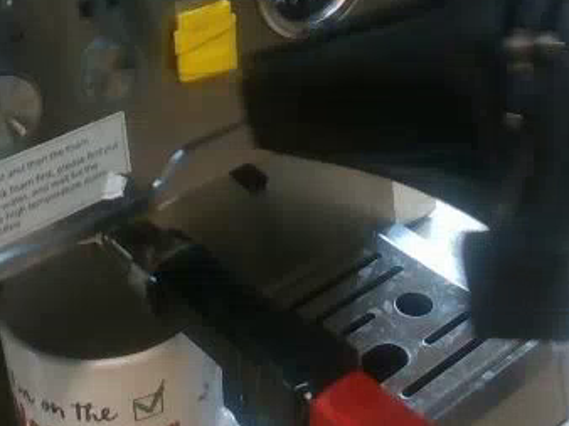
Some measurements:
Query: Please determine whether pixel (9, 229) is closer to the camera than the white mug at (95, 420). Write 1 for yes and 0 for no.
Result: 1
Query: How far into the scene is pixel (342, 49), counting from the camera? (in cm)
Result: about 25.3 cm
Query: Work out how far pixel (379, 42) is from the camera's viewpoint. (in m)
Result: about 0.247 m
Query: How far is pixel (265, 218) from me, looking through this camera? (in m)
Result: about 0.497 m
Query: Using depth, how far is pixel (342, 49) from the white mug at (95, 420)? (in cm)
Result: about 17.6 cm
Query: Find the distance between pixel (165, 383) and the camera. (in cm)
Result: about 36.0 cm
